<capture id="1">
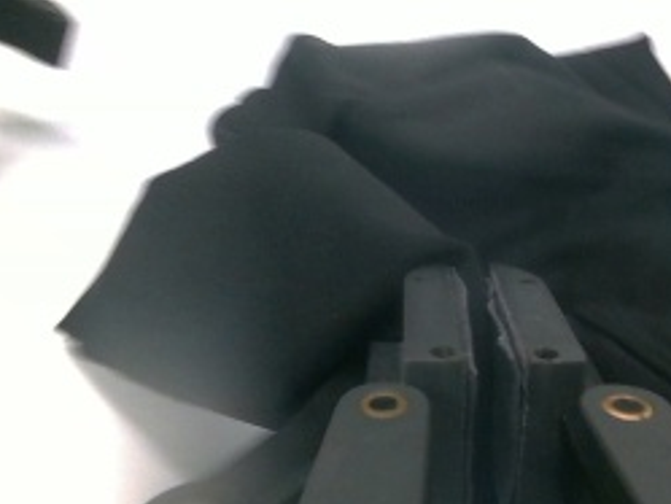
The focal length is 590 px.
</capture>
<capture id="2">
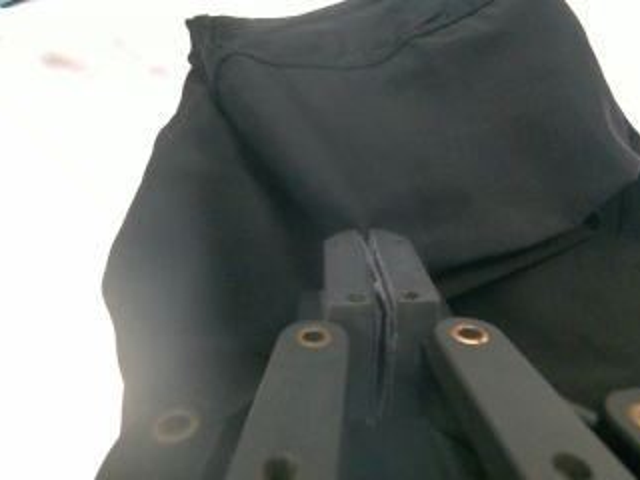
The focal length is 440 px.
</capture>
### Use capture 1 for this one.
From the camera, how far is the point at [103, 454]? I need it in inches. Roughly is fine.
6 inches

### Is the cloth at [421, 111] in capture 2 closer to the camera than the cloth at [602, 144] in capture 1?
no

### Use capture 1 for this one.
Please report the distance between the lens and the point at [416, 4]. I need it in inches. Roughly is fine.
11 inches

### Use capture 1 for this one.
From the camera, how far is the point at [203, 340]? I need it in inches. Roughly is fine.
5 inches

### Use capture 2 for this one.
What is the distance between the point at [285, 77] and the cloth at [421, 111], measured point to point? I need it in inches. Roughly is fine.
3 inches

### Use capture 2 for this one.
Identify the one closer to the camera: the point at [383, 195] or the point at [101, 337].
the point at [101, 337]

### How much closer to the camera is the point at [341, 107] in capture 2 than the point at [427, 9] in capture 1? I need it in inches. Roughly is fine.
3 inches

